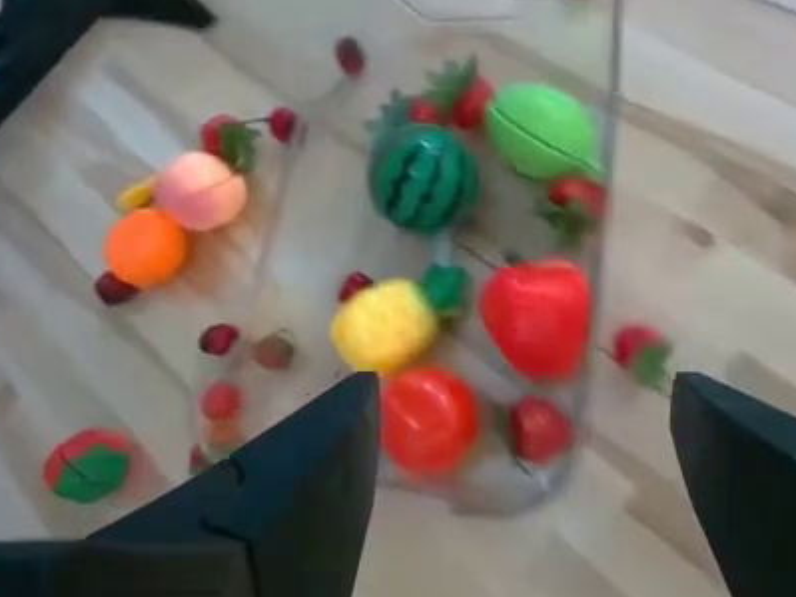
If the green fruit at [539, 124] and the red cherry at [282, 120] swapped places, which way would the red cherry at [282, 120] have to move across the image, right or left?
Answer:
Right.
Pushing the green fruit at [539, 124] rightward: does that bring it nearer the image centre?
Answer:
No.
